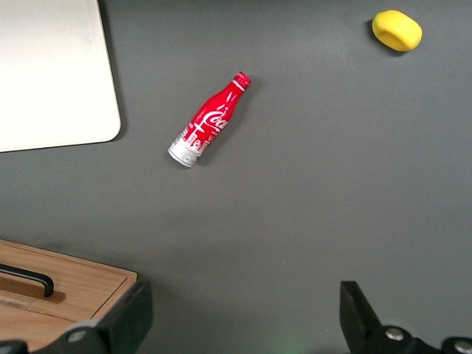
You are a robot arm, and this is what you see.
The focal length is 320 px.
the bottle - width:
5.0 cm
the bottle real-world length:
18.8 cm
